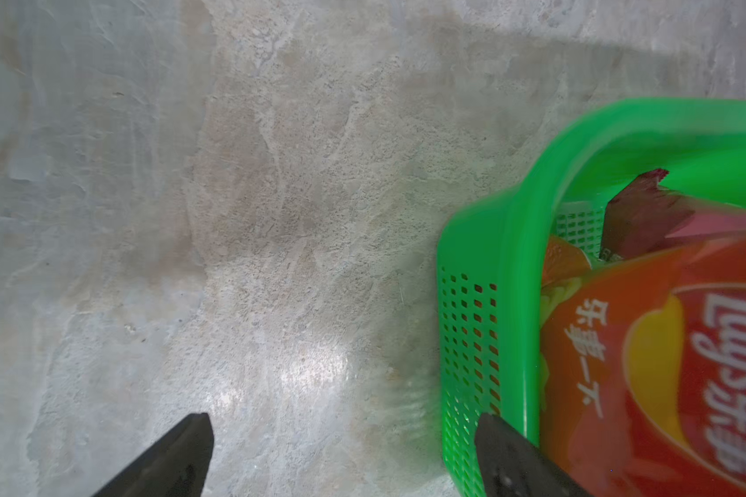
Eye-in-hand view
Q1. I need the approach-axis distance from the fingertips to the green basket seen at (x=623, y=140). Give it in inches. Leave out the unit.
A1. 2.6

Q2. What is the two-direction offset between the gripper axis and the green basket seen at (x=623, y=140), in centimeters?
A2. right by 11.3; up by 7.3

